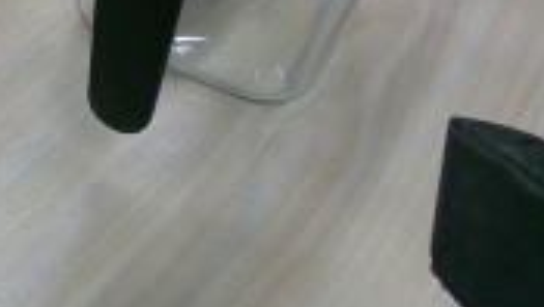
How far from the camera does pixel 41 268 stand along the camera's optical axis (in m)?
0.145

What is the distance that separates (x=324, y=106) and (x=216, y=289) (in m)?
0.065

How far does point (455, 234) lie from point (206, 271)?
0.069m

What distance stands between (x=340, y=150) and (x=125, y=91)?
0.067 meters

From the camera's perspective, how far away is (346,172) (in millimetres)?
182

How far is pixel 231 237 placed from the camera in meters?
0.162

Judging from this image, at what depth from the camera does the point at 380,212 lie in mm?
178

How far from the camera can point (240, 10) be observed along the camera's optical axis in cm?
16.2

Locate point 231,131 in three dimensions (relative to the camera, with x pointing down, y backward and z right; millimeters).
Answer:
(-6, -180, -11)

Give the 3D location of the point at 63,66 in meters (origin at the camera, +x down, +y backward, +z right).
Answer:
(-0.024, -0.178, -0.057)

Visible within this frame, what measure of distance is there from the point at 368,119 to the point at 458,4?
0.216ft

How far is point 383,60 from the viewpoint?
210 millimetres

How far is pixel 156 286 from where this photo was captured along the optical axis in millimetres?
150

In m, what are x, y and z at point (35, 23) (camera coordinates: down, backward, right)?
(-0.038, -0.185, -0.068)

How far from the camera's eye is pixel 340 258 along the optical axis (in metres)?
0.167

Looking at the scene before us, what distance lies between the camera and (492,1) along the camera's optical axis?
239mm
